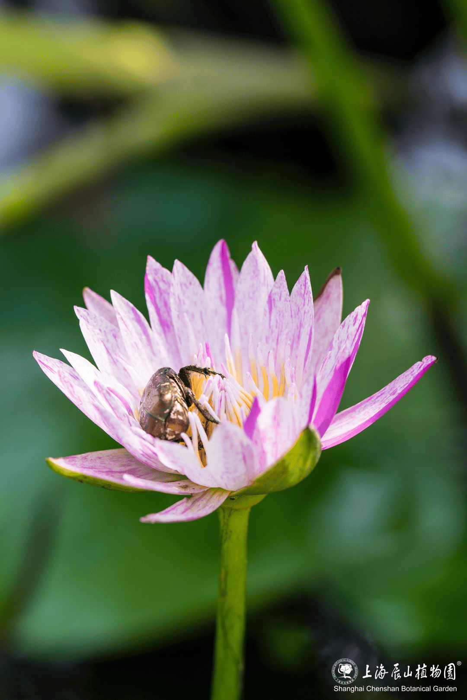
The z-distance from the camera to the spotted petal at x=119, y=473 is 167 millimetres.
